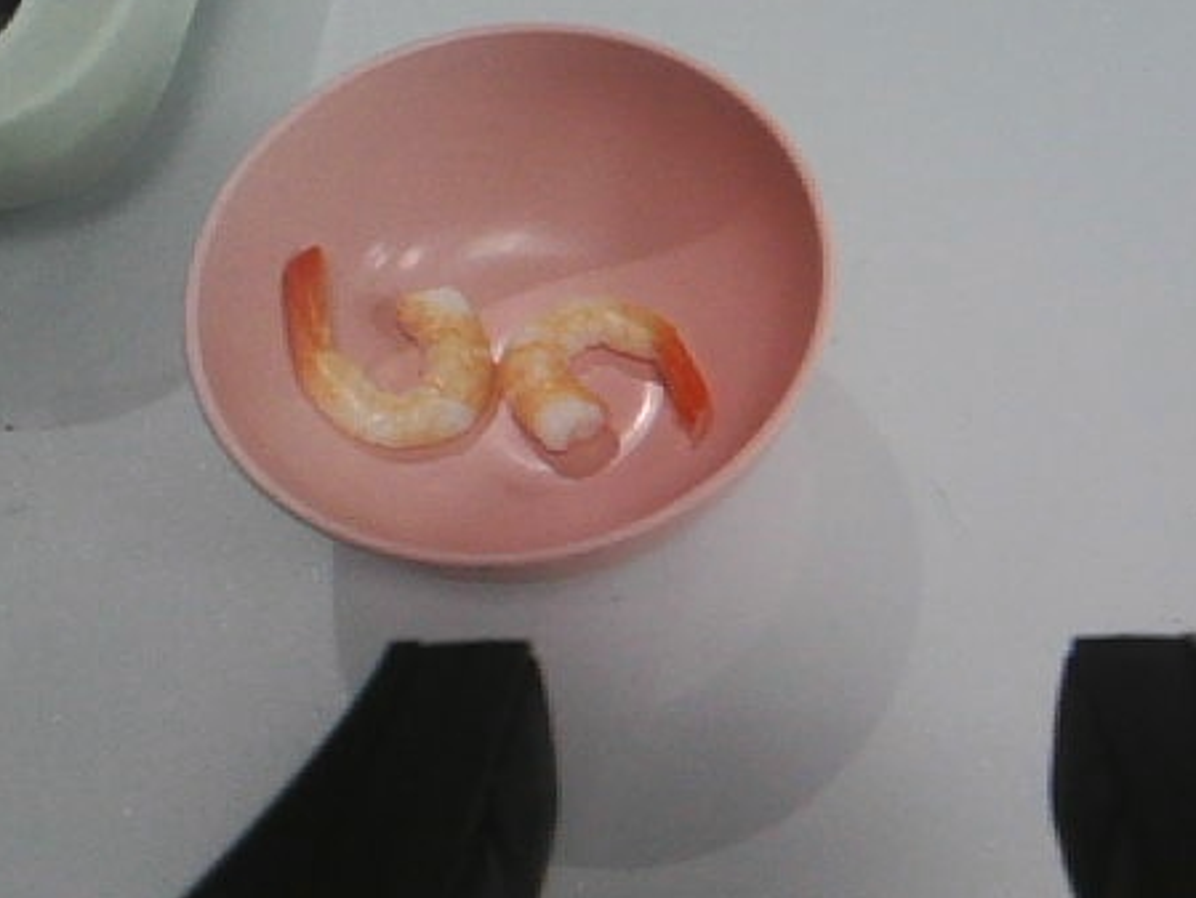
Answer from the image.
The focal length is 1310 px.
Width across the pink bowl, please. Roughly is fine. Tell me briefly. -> The real-world width of the pink bowl is close to 0.13 m.
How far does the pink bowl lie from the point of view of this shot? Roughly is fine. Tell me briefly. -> The camera sees the pink bowl at a depth of 0.33 m.
